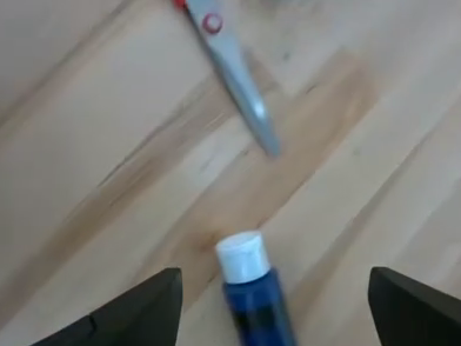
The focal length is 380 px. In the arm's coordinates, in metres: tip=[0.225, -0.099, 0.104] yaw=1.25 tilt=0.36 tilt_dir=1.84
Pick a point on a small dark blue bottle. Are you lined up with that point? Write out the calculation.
Small dark blue bottle: at (264, 317)
Spot straight below the gripper: (200, 220)
Gap right in the picture ≈ 0.029 m
Gap up in the picture ≈ -0.052 m
Picture right, in the arm's axes = (cos(yaw), sin(yaw)) = (cos(1.25), sin(1.25)) = (0.315, 0.949)
Picture up, in the arm's axes = (-sin(yaw), cos(yaw)) = (-0.949, 0.315)
Move = gap right × picture right + gap up × picture up = 0.029 × (0.315, 0.949) + (-0.052) × (-0.949, 0.315) = (0.058, 0.011) m
Goal = tip + move = (0.225, -0.099) + (0.058, 0.011) = (0.283, -0.088) m
Distance to move = √(0.058² + 0.011²) = 0.059 m
Lined up (within 0.02 m)? 0.059 ≥ 0.02, so no
